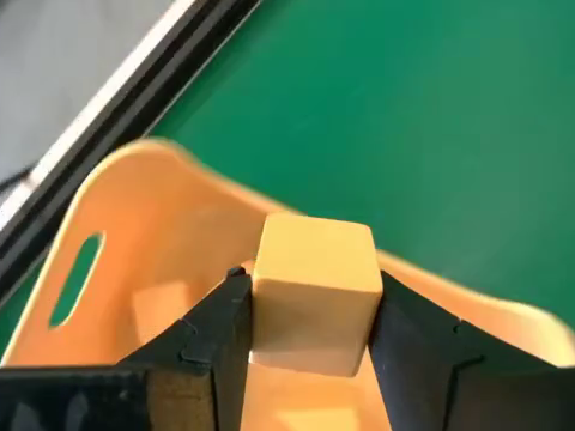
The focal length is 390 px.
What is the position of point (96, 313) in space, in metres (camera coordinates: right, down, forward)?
(-0.096, 0.049, 0.189)

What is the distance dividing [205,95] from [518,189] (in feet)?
0.614

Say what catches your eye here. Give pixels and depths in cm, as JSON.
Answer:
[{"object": "block", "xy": [314, 293], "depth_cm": 8.7}, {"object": "bin", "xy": [137, 259], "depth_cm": 19.8}]

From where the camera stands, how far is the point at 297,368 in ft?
0.322

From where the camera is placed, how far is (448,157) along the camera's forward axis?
22.1 centimetres

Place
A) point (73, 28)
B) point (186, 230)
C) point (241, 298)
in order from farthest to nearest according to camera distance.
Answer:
point (73, 28) → point (186, 230) → point (241, 298)

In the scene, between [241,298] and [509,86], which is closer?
[241,298]

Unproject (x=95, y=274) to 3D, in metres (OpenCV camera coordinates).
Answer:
(-0.094, 0.029, 0.185)

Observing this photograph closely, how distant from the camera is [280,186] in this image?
227mm

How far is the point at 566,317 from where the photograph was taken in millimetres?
209

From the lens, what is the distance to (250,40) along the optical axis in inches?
9.27

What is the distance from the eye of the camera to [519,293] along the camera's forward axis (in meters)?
0.212

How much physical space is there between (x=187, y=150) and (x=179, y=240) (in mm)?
58

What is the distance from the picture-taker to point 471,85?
0.223m

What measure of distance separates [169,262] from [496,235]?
0.585 ft

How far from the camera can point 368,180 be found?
22.3 cm

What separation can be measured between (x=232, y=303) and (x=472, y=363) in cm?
4.6

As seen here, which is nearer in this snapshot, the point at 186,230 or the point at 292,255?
the point at 292,255
